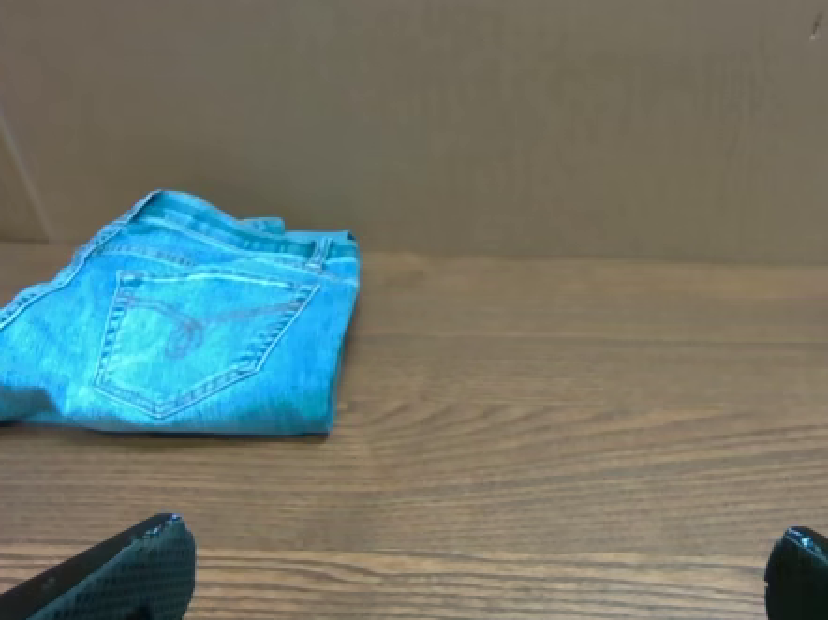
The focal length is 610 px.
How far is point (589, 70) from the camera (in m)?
0.529
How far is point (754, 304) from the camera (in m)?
0.544
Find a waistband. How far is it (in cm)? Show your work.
Position in the image: (186, 210)
Endpoints: (137, 203), (357, 255)
Apparent span = sqrt((357 - 137)^2 + (255 - 203)^2) = 226 px
Real span ≈ 19.6 cm
Distance from the camera = focal length * real span / apparent span = 610 * 19.6 / 226 = 52.9 cm
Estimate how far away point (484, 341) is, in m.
0.478
